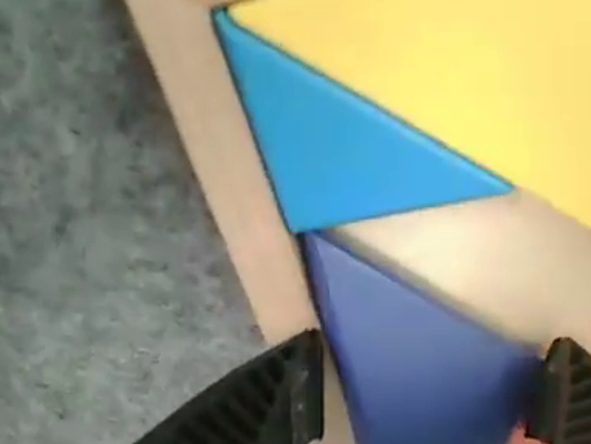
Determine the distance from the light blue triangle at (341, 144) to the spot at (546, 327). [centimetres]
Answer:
approx. 5 cm
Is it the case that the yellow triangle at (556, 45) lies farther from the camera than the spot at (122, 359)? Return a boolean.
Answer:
false
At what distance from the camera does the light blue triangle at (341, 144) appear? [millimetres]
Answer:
approx. 107 mm
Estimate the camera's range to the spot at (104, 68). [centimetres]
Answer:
approx. 11 cm
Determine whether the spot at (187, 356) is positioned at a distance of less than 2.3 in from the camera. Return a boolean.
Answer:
false
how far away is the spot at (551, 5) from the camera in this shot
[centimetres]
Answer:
approx. 9 cm
